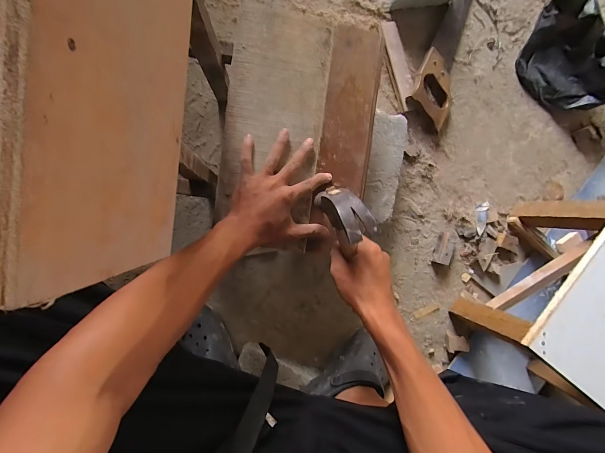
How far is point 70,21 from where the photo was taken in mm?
123

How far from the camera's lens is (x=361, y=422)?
0.382 meters

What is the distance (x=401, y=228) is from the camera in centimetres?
65.9

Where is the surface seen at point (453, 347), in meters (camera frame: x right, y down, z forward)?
(0.326, 0.264, 0.656)

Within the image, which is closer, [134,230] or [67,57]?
[67,57]

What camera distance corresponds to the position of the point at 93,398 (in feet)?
0.629

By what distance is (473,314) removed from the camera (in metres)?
0.600

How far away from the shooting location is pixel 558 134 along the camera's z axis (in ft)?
2.304

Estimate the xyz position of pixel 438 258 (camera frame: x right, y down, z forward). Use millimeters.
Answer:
(287, 70, 651)

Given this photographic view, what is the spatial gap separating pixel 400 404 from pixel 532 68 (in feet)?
2.405

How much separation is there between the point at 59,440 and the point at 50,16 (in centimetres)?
21.2

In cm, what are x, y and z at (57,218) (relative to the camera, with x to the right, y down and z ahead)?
(-10.0, -0.3, 12.1)

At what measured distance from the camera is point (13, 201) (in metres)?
0.104

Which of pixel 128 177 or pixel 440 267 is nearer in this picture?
pixel 128 177

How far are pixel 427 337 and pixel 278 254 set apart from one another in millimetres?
381

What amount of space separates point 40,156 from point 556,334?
63.9cm

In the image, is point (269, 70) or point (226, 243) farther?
point (269, 70)

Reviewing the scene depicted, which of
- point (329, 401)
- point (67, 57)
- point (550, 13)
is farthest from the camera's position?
point (550, 13)

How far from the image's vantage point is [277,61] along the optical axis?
46.3 cm

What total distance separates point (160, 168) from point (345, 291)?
0.824ft

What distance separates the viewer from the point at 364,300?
0.363m

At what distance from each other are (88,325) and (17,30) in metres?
0.194

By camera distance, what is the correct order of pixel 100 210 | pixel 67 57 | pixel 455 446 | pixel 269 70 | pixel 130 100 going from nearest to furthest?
pixel 67 57, pixel 100 210, pixel 130 100, pixel 455 446, pixel 269 70
